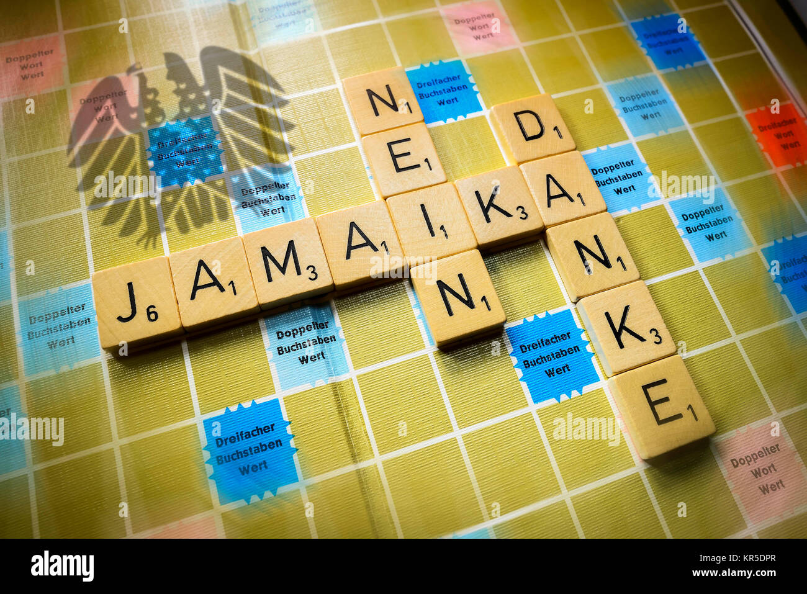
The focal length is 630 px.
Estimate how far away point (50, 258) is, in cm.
13.5
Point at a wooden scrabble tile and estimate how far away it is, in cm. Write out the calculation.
Position in the image: (661, 406)
Opposite edges: (630, 370), (691, 442)
Size in pixels = sqrt((691 - 630)**2 + (442 - 370)**2) = 94 px
Physical size ~ 1.9 cm
Distance = focal length * physical size / size in pixels = 630 * 1.9 / 94 = 12.7 cm
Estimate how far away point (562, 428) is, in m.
0.13
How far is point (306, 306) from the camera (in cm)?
13.3
